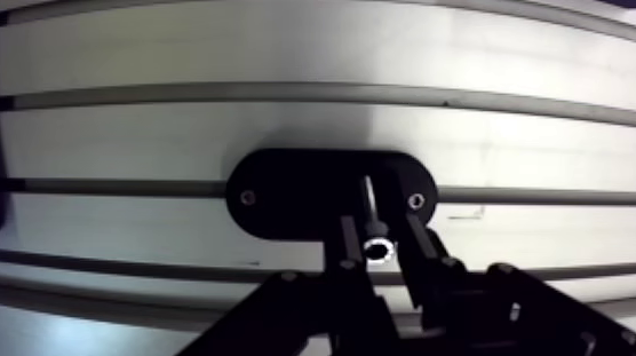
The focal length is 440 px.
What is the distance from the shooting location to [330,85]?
21.0 cm

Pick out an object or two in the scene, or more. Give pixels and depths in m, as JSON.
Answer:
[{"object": "counter", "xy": [276, 133], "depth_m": 0.213}, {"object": "black oval holder", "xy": [287, 196], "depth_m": 0.211}, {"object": "small screw", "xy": [247, 198], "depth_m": 0.210}]

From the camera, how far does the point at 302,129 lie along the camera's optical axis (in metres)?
0.21

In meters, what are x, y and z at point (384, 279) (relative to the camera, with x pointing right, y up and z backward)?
(0.038, -0.057, -0.243)

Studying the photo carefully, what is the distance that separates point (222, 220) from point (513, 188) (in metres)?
0.16

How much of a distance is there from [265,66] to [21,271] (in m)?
0.21

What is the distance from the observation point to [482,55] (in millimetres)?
201

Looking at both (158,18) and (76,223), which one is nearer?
(158,18)

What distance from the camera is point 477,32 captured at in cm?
19.8

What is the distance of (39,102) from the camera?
21.1 cm

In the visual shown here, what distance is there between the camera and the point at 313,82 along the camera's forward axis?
208 mm

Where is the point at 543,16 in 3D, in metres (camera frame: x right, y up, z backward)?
(0.121, 0.086, -0.200)

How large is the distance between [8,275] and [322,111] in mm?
234

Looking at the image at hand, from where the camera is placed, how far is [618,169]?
0.22 metres

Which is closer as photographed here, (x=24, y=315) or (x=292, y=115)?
(x=292, y=115)

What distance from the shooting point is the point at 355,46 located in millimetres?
200

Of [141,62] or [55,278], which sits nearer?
[141,62]

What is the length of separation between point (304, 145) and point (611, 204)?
0.19 m
